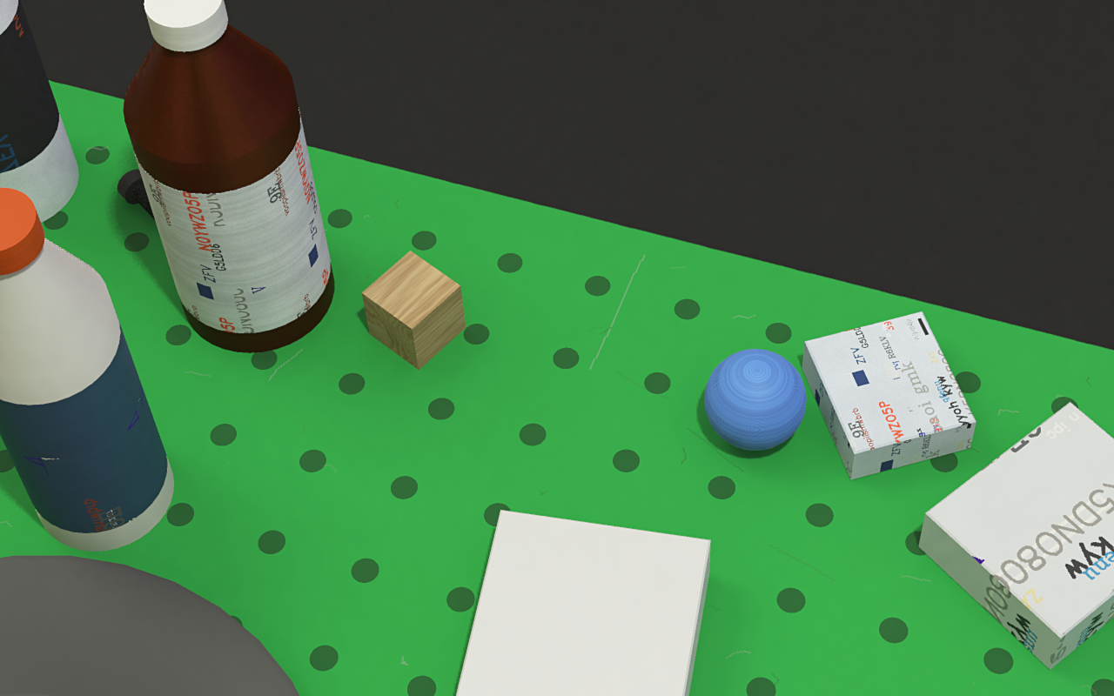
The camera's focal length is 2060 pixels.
Of the two, point (x=500, y=245) and point (x=16, y=665), which is closest to the camera?
[A] point (x=500, y=245)
[B] point (x=16, y=665)
B
Please verify whether the lens is less than 0.88 m from point (x=1070, y=325).
[A] Yes
[B] No
B
Depth check: which is nearer the camera, the bottle at pixel (x=229, y=179) or point (x=72, y=160)?
[A] the bottle at pixel (x=229, y=179)
[B] point (x=72, y=160)
A
depth from camera for the box at pixel (x=888, y=395)
[A] 0.501 m
[B] 1.494 m
[C] 0.290 m
[D] 0.866 m
D
Report the depth value at the cube at pixel (x=414, y=310).
[A] 0.421 m
[B] 3.976 m
[C] 0.891 m
[D] 1.882 m
C
So how far away from us is point (x=32, y=232) in this picture?
[A] 1.546 m
[B] 0.729 m
[C] 3.279 m
[D] 0.344 m
B
